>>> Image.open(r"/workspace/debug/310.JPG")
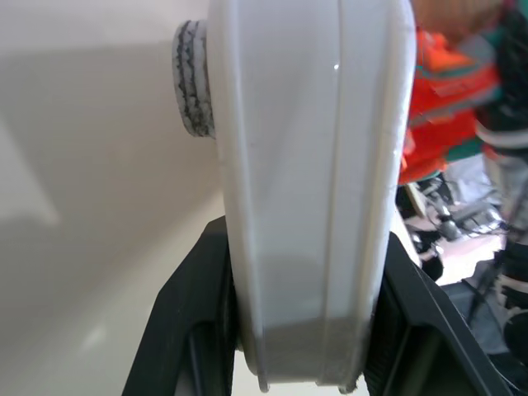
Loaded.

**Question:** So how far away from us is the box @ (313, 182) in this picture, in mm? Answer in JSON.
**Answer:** {"result_mm": 57}

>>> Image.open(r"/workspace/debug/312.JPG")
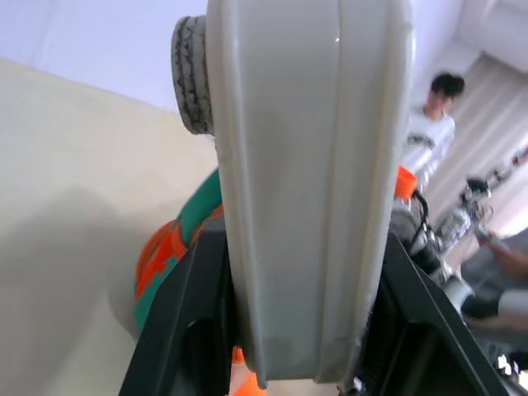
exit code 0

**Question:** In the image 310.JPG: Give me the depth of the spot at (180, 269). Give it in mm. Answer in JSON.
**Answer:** {"result_mm": 66}

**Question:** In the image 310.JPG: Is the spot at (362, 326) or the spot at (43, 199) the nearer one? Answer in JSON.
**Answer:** {"result": "spot at (362, 326)"}

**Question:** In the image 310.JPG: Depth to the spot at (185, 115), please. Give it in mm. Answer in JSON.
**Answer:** {"result_mm": 63}

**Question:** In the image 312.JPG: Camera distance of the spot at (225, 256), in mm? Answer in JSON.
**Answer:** {"result_mm": 69}

